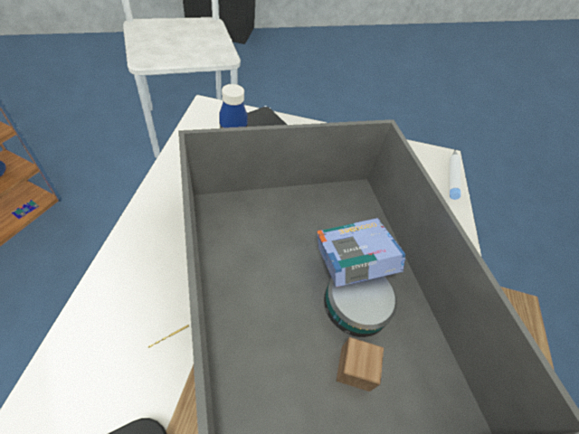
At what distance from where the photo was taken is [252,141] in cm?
46.4

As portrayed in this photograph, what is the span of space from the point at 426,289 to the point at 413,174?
15.4cm

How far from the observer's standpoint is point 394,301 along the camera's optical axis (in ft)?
1.359

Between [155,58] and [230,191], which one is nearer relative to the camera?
[230,191]

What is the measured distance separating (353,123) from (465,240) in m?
0.216

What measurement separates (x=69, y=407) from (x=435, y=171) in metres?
0.624

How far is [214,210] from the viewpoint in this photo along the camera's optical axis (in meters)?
0.508

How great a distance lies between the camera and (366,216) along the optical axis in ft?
1.760

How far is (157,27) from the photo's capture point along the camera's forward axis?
1.523 m

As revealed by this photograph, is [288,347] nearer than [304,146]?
Yes

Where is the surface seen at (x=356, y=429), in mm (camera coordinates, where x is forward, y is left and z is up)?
(359, -70, -220)

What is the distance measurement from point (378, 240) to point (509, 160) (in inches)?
78.22

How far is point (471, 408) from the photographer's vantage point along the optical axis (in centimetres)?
38.4

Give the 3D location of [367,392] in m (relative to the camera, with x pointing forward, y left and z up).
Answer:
(0.381, -0.086, -0.194)

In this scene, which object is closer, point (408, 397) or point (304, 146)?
point (408, 397)

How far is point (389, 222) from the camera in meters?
0.531

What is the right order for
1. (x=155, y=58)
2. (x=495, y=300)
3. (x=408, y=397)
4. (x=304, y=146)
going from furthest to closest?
(x=155, y=58)
(x=304, y=146)
(x=408, y=397)
(x=495, y=300)

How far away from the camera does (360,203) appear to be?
0.551 metres

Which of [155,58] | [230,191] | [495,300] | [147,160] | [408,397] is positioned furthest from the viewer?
[147,160]

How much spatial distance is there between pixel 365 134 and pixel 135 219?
350 mm

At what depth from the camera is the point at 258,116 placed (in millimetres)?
650

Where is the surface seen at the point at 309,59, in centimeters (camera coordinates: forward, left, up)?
(243.0, -14.3, 111.0)

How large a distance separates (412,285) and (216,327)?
0.869ft
